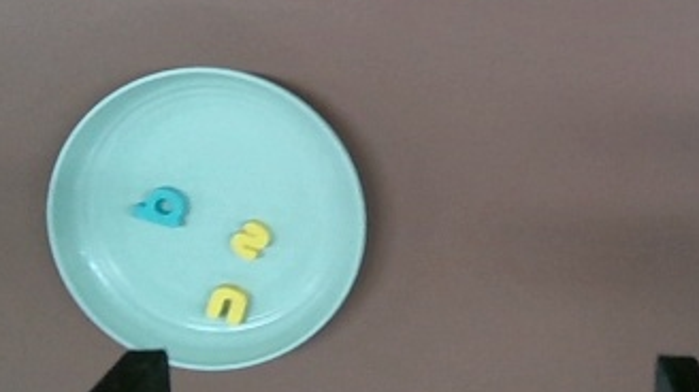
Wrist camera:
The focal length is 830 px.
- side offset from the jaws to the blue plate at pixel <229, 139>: Left: 14 cm.
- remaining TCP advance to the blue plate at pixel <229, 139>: 37 cm.
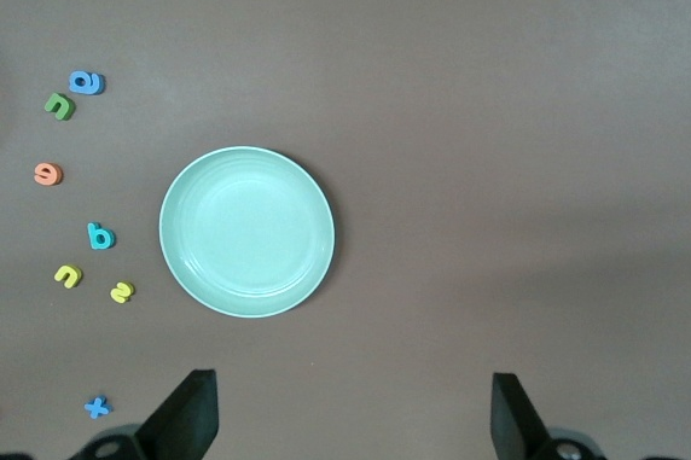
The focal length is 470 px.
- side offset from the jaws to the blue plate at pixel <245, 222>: Left: 15 cm.
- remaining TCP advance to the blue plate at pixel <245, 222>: 39 cm.
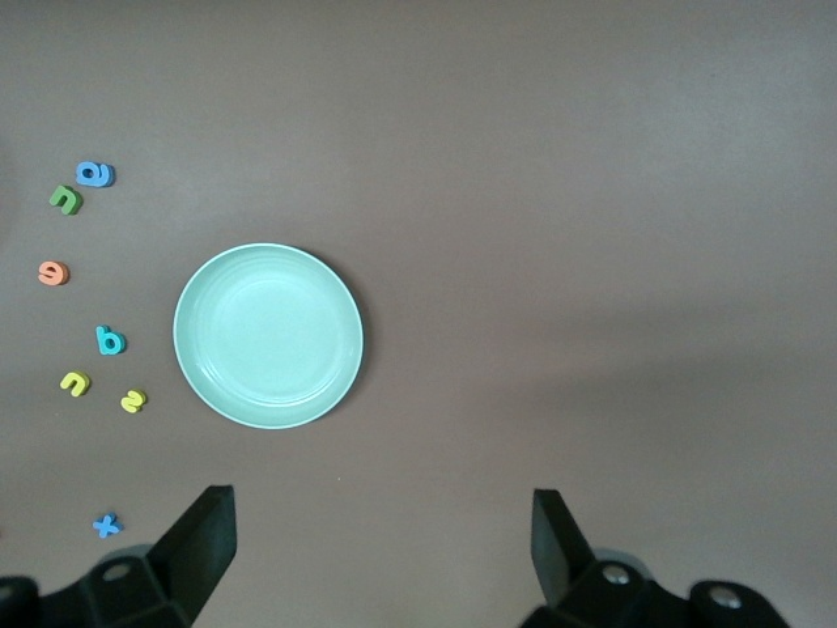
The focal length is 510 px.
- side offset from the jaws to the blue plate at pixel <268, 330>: Left: 15 cm.
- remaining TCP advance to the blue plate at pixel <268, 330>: 39 cm.
